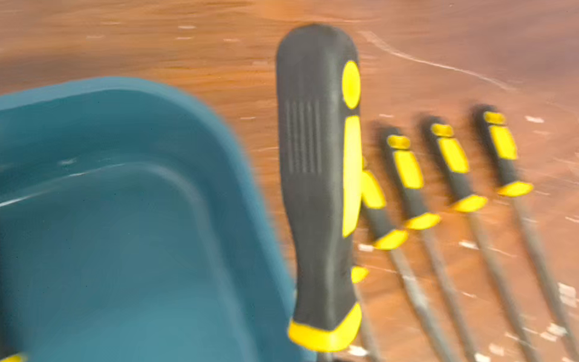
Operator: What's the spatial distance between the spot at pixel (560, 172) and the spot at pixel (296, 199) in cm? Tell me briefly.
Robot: Roughly 31.0 cm in a straight line.
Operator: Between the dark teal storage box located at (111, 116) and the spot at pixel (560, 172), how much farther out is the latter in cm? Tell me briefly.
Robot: 12.1 cm farther.
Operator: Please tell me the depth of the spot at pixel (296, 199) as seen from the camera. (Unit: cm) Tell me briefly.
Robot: About 7.9 cm.
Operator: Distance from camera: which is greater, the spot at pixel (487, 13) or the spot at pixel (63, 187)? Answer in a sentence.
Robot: I'd go with the spot at pixel (487, 13).
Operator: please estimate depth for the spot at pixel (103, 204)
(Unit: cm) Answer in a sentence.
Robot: It's 21.2 cm away.
